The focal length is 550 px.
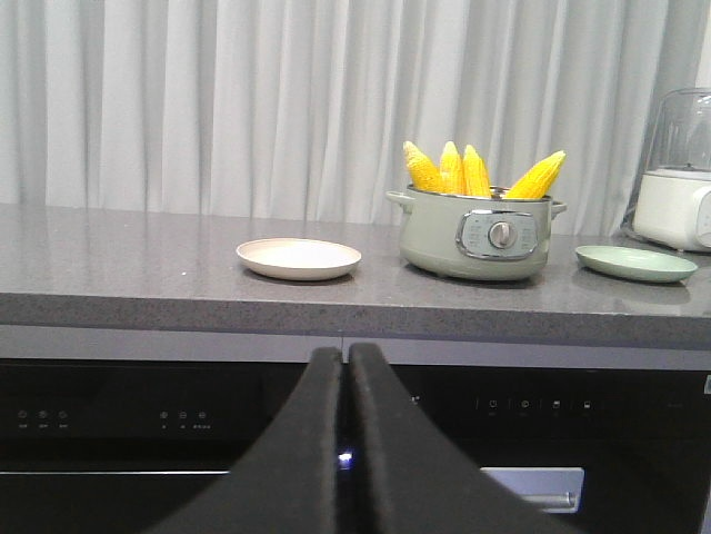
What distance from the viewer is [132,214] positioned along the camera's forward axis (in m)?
1.208

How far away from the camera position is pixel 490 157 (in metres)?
1.354

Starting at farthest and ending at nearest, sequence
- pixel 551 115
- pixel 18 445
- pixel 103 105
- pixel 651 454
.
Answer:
1. pixel 551 115
2. pixel 103 105
3. pixel 651 454
4. pixel 18 445

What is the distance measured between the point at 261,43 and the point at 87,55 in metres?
0.373

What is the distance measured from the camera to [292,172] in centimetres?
132.7

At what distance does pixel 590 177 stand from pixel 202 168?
927 millimetres

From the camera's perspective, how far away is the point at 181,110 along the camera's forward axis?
1217mm

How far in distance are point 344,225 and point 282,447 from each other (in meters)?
1.248

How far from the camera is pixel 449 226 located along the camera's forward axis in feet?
2.750

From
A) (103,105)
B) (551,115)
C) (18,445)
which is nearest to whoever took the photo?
(18,445)

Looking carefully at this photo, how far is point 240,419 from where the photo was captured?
73.6 cm

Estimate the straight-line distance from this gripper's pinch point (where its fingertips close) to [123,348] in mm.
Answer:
635

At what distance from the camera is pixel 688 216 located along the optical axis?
3.901 ft

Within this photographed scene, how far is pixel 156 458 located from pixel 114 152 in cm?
74.8

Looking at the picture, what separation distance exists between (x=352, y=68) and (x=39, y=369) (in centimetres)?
86.9

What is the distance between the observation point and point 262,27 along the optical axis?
1.213 metres

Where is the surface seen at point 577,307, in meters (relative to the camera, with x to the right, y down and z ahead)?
(0.319, 0.086, 0.763)

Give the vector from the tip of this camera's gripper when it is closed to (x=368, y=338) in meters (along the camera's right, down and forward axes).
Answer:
(0.031, 0.094, 0.606)

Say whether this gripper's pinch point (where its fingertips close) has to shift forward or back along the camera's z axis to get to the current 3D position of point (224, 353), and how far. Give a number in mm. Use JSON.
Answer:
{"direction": "forward", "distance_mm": 595}

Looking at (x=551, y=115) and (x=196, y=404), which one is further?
(x=551, y=115)

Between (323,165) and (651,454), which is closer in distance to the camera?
(651,454)

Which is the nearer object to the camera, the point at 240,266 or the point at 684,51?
the point at 240,266

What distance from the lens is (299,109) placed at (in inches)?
48.88

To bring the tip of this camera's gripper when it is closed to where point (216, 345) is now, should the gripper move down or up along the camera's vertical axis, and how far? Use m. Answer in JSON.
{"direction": "down", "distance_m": 0.100}

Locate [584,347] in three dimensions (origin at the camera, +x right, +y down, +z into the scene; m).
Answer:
(0.327, 0.140, 0.757)

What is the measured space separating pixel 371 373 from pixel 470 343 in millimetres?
682

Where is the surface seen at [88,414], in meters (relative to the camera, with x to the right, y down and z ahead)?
(-0.322, 0.213, 0.700)
